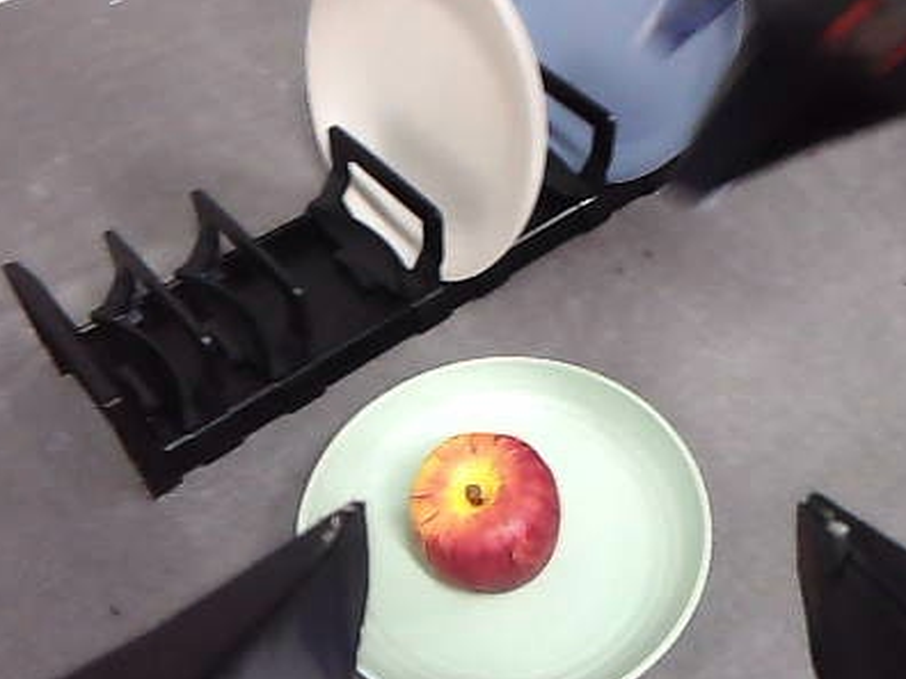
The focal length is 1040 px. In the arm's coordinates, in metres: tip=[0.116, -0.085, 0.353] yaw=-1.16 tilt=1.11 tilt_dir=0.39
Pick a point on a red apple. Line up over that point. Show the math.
Red apple: pixel (483, 494)
Where the gripper would land: below the picture
Error right in the picture ≈ -0.037 m
Error up in the picture ≈ 0.200 m
Picture right, in the arm's axes = (cos(yaw), sin(yaw)) = (cos(-1.16), sin(-1.16)) = (0.399, -0.917)
Picture up, in the arm's axes = (-sin(yaw), cos(yaw)) = (0.917, 0.399)
Move = error right × picture right + error up × picture up = -0.037 × (0.399, -0.917) + 0.200 × (0.917, 0.399) = (0.169, 0.114) m
Goal = tip + move = (0.116, -0.085) + (0.169, 0.114) = (0.285, 0.029) m
Length of the move = √(0.169² + 0.114²) = 0.204 m
Lined up before the move (within 0.02 m)? 0.204 ≥ 0.02, so no
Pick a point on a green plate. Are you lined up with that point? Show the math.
Green plate: pixel (550, 648)
Where the gripper would land: below the picture
Error right in the picture ≈ -0.006 m
Error up in the picture ≈ 0.152 m
Picture right, in the arm's axes = (cos(yaw), sin(yaw)) = (cos(-1.16), sin(-1.16)) = (0.399, -0.917)
Picture up, in the arm's axes = (-sin(yaw), cos(yaw)) = (0.917, 0.399)
Move = error right × picture right + error up × picture up = -0.006 × (0.399, -0.917) + 0.152 × (0.917, 0.399) = (0.137, 0.066) m
Goal = tip + move = (0.116, -0.085) + (0.137, 0.066) = (0.253, -0.019) m
Length of the move = √(0.137² + 0.066²) = 0.152 m
Lined up (within 0.02 m)? 0.152 ≥ 0.02, so no
